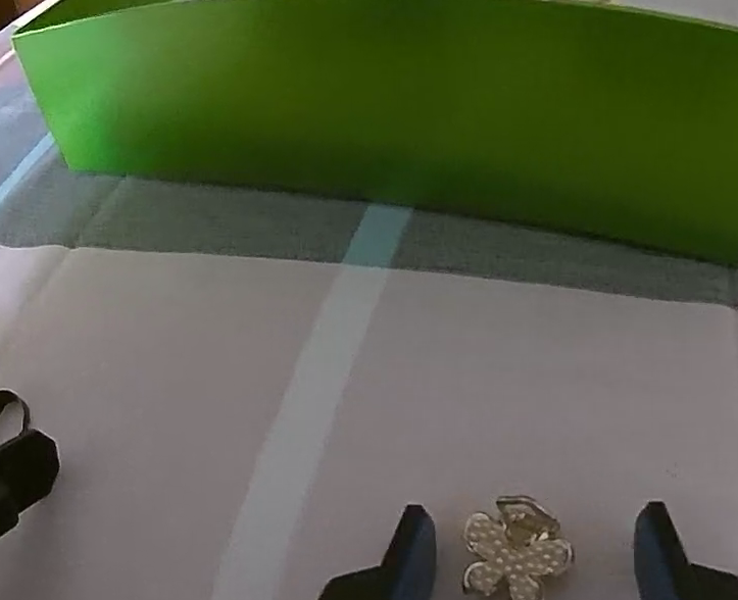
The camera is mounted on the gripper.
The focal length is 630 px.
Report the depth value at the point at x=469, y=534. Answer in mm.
123 millimetres
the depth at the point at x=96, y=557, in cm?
13.7 centimetres
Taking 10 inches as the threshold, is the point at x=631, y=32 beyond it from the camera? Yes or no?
no
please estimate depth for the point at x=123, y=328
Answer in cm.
18.8 centimetres
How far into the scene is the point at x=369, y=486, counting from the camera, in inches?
5.4 inches
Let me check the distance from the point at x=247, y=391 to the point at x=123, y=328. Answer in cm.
5.5 centimetres
